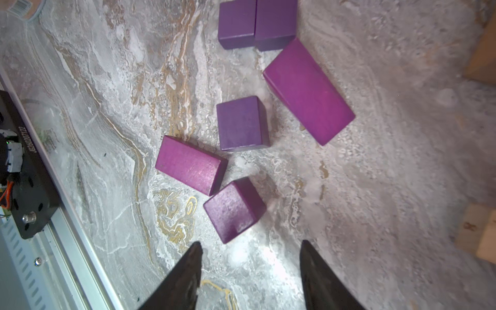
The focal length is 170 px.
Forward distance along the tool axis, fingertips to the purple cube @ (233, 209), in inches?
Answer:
0.9 in
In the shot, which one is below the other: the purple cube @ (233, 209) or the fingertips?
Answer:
the fingertips
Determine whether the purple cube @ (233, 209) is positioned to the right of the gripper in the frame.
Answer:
no
